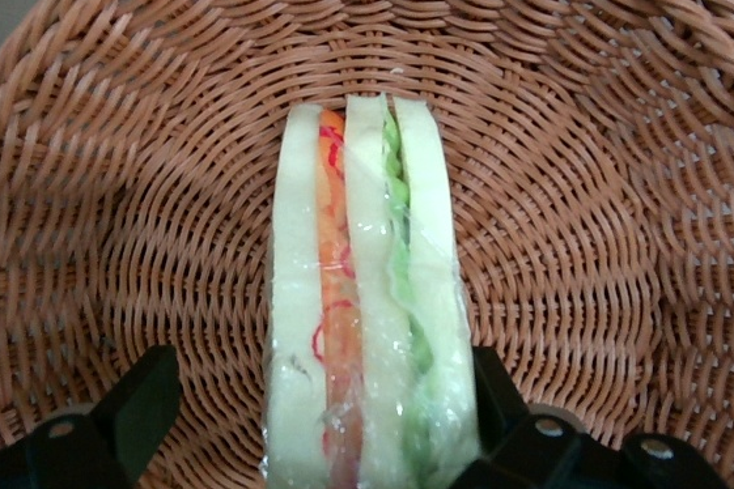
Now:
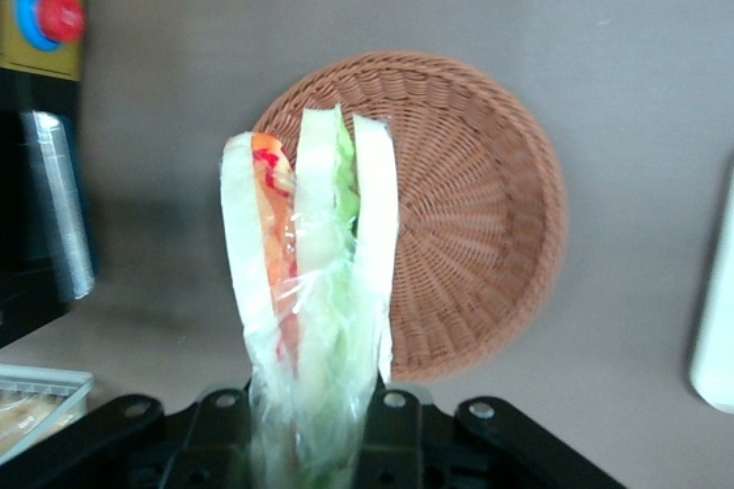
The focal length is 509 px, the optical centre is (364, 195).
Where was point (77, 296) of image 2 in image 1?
out of view
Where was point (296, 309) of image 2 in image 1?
moved
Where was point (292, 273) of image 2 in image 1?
moved
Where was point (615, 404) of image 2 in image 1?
out of view
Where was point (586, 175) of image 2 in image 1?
out of view
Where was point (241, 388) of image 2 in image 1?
on the gripper
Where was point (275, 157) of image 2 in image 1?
moved
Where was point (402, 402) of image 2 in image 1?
on the gripper
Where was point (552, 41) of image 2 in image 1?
out of view
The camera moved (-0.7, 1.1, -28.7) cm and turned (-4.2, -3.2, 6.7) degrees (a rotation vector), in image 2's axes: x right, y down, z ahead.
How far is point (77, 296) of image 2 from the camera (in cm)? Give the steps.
In image 1: out of view, so can't triangulate
Depth ≈ 41.6 cm
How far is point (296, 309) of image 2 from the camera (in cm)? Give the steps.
In image 1: it moved, so can't triangulate
Depth ≈ 13.5 cm
